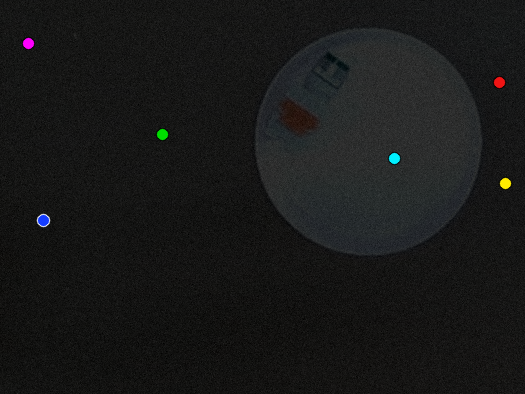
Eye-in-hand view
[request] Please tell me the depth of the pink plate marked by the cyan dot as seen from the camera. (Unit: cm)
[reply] 58.4 centimeters
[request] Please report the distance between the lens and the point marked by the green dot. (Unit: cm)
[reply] 61.9 centimeters
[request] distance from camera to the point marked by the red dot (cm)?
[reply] 56.7 centimeters
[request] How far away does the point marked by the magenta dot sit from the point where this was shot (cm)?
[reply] 62.8 centimeters
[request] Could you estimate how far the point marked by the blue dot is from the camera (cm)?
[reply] 64.5 centimeters
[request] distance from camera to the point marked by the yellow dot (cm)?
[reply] 57.6 centimeters
